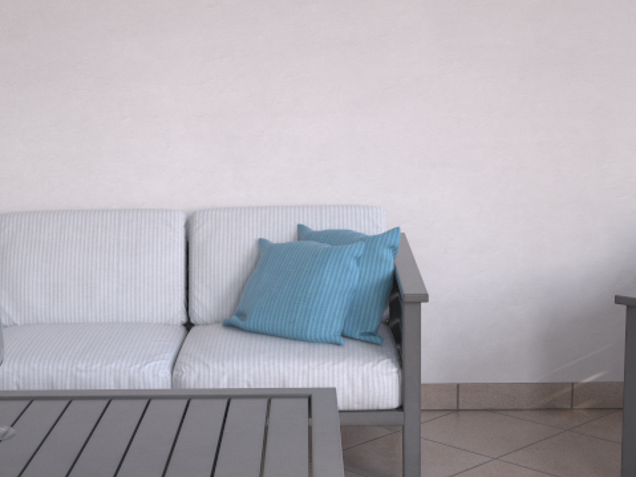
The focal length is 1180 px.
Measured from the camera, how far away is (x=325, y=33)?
13.3 ft

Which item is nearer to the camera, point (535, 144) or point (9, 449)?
point (9, 449)

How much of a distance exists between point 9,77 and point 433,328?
1.73 m

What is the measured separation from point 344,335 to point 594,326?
108 cm

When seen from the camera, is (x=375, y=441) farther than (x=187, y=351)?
Yes

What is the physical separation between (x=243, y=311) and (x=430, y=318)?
81cm

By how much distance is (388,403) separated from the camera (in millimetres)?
3400

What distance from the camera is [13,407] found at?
2696mm

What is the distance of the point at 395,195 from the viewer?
4.13m

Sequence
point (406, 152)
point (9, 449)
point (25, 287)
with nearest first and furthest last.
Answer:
point (9, 449)
point (25, 287)
point (406, 152)

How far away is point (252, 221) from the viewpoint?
3.92 meters

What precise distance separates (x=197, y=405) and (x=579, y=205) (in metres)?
1.92

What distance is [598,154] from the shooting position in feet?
13.5

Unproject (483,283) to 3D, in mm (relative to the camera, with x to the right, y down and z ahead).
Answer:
(578, 159, 4176)

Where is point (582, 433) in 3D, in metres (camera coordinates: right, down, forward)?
(0.87, 0.65, 3.97)

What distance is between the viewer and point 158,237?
391 centimetres

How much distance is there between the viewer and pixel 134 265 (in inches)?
153

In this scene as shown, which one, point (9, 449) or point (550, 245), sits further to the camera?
point (550, 245)

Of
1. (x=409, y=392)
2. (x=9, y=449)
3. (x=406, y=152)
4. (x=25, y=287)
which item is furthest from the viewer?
(x=406, y=152)

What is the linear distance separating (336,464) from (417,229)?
6.36ft

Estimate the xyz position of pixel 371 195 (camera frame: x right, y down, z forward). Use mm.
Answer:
(182, -147, 4122)

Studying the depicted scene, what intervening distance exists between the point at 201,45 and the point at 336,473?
2163 mm

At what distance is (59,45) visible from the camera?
13.2 ft
